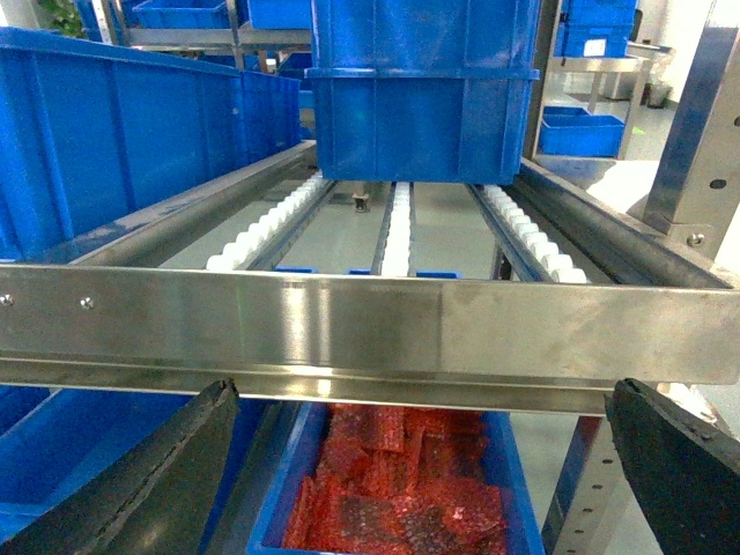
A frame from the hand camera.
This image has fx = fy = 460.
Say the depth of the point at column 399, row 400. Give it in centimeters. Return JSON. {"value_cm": 33.0}
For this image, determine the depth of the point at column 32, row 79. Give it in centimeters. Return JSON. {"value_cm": 34.6}
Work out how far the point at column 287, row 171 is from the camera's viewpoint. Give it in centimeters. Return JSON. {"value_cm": 86.6}
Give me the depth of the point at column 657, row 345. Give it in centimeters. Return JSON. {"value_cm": 29.8}
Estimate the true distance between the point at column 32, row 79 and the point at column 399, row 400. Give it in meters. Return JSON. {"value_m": 0.361}
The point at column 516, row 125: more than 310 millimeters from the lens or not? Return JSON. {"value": true}
